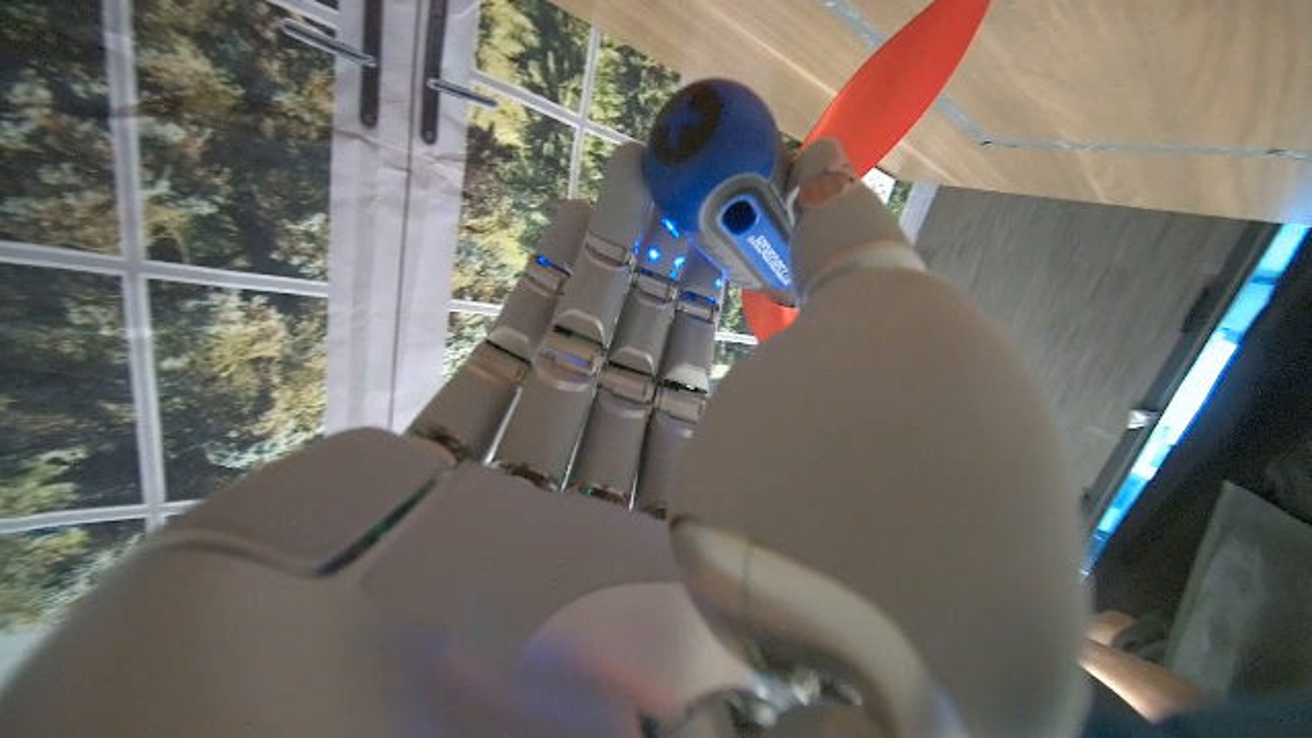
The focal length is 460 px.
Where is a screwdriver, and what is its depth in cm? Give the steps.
Pixel: (714, 150)
Edge pixels: (655, 204), (782, 178)
Span in pixels = sqrt((782 - 655)**2 + (204 - 178)**2) = 130 px
Physical span ~ 3.0 cm
Depth = focal length * physical span / span in pixels = 460 * 3.0 / 130 = 10.6 cm
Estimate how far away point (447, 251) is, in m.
0.454
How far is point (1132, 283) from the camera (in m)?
1.397
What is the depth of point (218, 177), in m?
0.348
